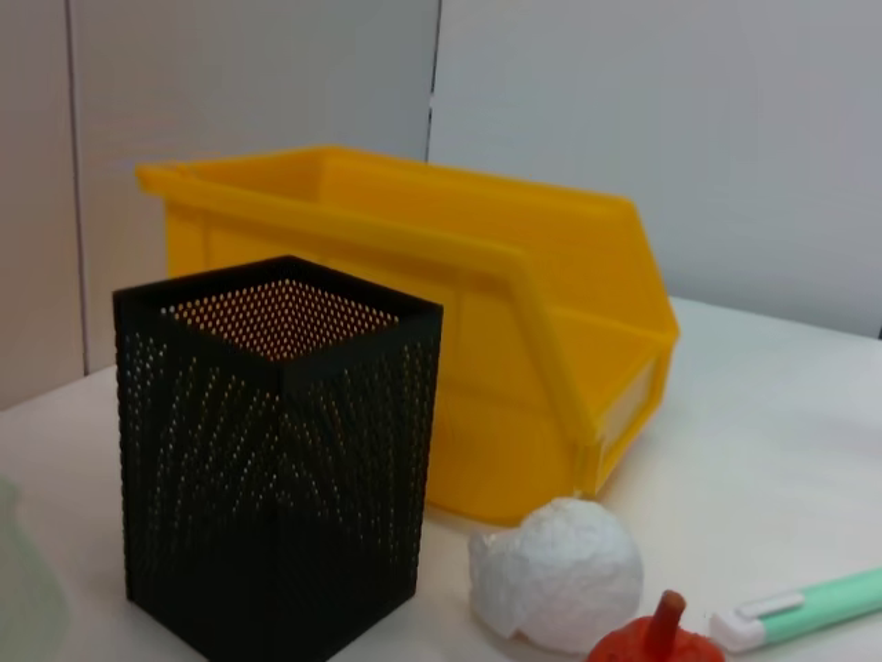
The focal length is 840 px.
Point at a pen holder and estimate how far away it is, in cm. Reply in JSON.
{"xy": [277, 457], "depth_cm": 22.0}
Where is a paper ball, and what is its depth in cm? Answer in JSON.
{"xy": [558, 571], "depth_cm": 26.7}
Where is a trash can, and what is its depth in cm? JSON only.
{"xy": [455, 317], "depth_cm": 32.1}
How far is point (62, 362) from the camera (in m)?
0.429
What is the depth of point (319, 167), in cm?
46.8
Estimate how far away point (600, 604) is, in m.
0.269
